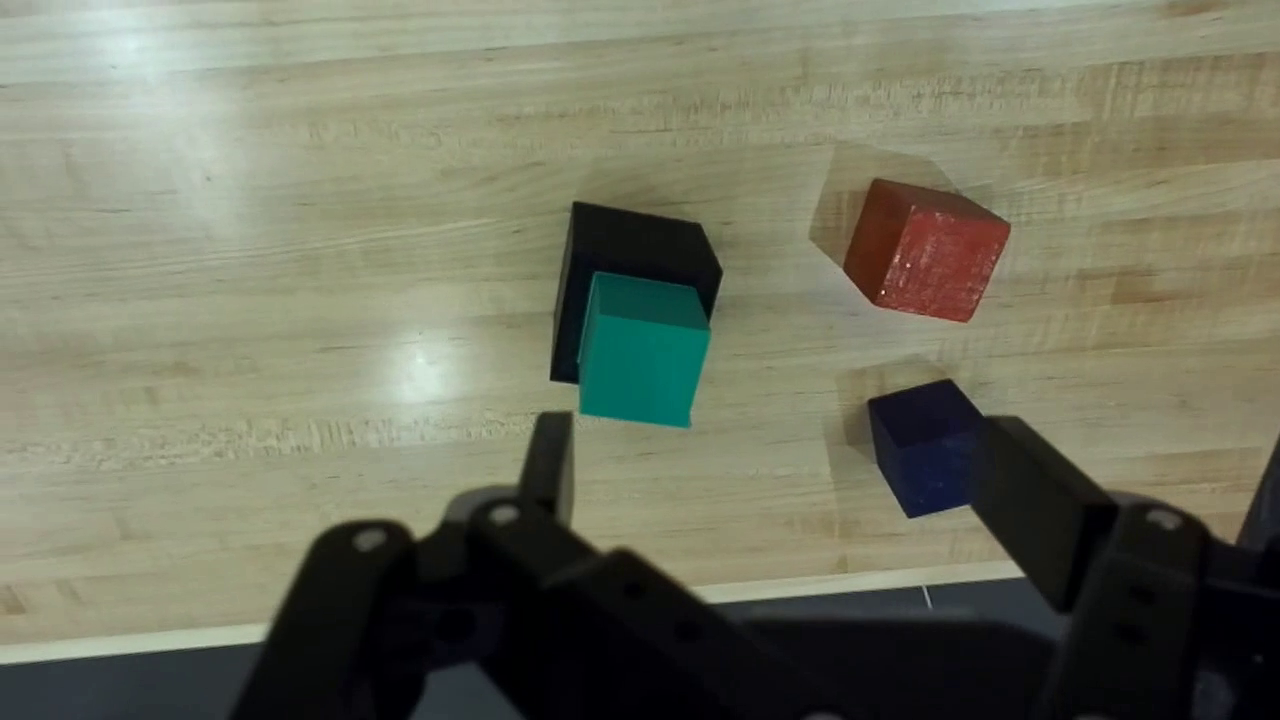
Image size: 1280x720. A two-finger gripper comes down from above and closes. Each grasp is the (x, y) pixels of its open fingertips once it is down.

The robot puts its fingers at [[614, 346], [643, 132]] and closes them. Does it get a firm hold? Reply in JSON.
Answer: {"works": false, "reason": "finger_hits_object"}

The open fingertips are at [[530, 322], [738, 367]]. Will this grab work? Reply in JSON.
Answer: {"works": true}

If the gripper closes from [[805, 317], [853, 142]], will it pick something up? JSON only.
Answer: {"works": false, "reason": "misses"}

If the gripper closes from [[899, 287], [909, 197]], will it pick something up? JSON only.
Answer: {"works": false, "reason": "too_narrow"}

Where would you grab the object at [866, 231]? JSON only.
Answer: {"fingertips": [[867, 307], [974, 176]]}

